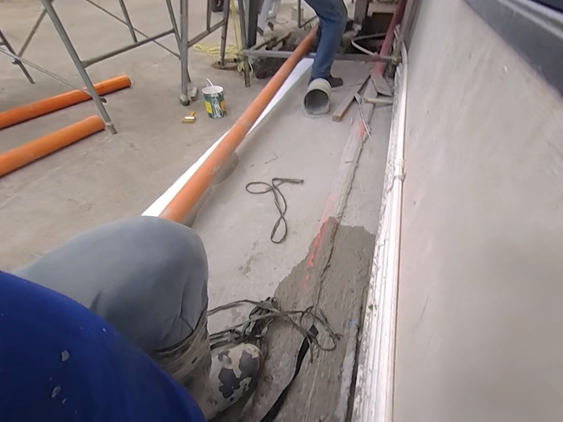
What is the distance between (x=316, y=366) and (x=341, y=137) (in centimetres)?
121.5

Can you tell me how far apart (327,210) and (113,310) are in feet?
2.882

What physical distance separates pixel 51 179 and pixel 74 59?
0.980m

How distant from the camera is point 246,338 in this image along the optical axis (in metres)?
0.736

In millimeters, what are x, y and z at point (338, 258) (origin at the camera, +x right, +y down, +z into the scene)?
(208, 171, 946)

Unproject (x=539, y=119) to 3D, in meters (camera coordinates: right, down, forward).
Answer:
(0.206, -0.073, 0.208)

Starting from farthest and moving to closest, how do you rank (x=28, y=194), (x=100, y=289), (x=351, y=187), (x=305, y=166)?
(x=28, y=194), (x=305, y=166), (x=351, y=187), (x=100, y=289)

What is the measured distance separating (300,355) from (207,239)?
1.798 ft

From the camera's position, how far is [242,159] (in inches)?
55.81

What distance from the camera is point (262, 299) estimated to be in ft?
2.756

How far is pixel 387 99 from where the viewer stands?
6.258ft

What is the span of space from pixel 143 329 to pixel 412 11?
2625 mm

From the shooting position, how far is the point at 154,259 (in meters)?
0.349

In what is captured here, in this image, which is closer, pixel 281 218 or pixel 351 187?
pixel 281 218

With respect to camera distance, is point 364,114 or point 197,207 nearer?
point 197,207

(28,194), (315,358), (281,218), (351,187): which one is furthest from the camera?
(28,194)

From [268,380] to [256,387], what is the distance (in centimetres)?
3.4

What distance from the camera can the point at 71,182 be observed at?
1.617 meters

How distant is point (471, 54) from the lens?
0.428m

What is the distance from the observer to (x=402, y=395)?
396mm

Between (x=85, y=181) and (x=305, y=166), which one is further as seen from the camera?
(x=85, y=181)

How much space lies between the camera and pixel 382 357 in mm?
472

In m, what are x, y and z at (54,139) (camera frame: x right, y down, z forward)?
(-1.685, -0.534, 1.928)
